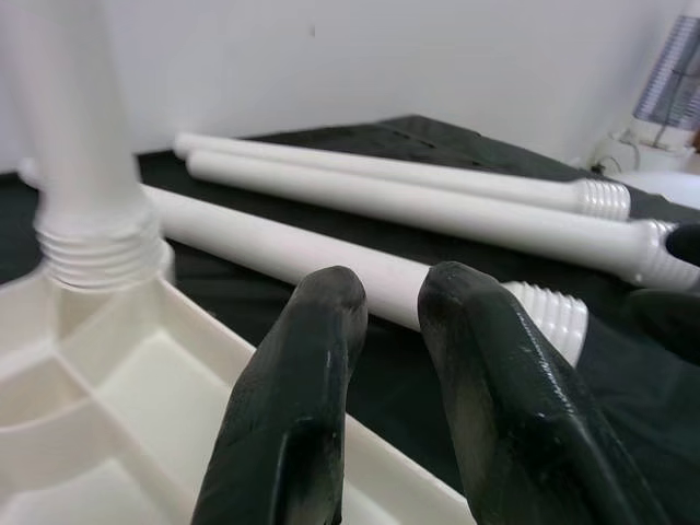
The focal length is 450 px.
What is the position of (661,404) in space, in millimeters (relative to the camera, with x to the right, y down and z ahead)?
(137, 64, 198)

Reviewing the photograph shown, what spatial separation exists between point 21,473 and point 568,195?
351mm

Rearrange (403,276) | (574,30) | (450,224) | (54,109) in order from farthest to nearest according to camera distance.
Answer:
(574,30), (450,224), (403,276), (54,109)

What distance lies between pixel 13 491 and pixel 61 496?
16 mm

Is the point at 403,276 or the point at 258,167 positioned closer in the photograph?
the point at 403,276

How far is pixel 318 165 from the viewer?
1.223 ft

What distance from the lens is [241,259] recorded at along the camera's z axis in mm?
263

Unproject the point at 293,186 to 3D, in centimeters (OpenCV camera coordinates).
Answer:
(-5.1, -6.2, 36.1)

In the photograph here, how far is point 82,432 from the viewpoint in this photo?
0.17 meters

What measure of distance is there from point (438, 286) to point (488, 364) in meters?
0.03

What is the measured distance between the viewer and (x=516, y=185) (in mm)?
341

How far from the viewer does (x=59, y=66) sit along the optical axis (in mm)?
149

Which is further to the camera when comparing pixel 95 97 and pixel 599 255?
pixel 599 255

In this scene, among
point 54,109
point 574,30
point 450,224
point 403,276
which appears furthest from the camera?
point 574,30

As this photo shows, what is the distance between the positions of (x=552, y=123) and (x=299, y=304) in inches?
36.02

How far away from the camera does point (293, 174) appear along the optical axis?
1.188 ft

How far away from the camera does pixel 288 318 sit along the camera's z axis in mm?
74

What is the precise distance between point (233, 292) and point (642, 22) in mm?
1034

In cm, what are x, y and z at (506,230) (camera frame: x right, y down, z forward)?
(10.6, -2.3, 31.1)

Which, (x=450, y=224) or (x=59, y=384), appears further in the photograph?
(x=450, y=224)

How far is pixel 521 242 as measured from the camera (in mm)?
311

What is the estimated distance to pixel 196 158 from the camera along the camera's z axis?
15.01 inches
